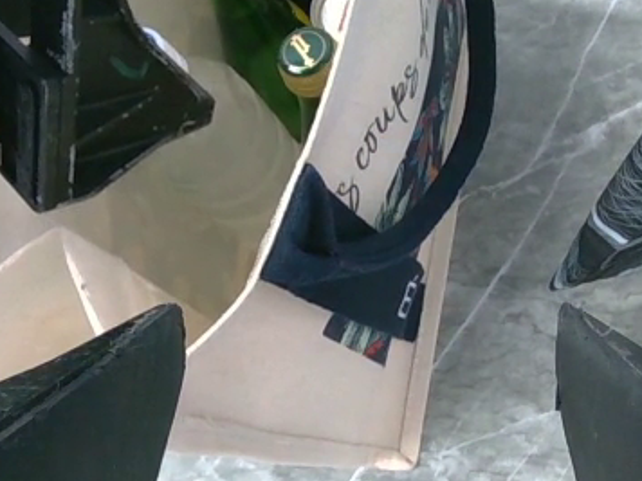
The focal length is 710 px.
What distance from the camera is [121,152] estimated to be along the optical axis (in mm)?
251

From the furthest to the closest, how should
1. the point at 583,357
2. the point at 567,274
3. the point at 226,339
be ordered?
the point at 567,274
the point at 226,339
the point at 583,357

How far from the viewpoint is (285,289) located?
0.805 feet

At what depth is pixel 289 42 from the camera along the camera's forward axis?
30.5cm

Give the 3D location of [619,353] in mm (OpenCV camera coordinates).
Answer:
(47, 18, 108)

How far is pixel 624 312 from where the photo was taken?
1.333ft

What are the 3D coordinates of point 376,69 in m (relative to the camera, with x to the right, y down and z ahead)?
(0.020, -0.062, 0.255)

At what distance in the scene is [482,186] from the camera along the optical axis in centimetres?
45.7

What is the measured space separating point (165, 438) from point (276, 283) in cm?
9.1

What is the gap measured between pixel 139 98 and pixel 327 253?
0.083 meters

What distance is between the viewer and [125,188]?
33.6 centimetres

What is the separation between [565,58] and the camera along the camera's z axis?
0.468 meters

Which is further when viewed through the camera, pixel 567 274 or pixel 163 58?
pixel 567 274

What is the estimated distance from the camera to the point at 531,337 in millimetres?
418

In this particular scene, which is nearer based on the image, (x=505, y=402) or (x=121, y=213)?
(x=121, y=213)

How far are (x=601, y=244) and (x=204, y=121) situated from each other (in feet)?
0.556

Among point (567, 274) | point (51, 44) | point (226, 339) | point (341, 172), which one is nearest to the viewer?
point (51, 44)

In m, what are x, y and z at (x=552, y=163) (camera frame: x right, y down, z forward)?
(0.150, -0.050, 0.448)

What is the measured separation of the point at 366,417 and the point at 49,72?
23.9cm

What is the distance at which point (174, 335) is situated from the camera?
146 millimetres

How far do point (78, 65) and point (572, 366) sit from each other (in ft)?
0.507

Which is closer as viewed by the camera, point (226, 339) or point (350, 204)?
point (226, 339)

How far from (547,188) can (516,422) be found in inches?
5.85
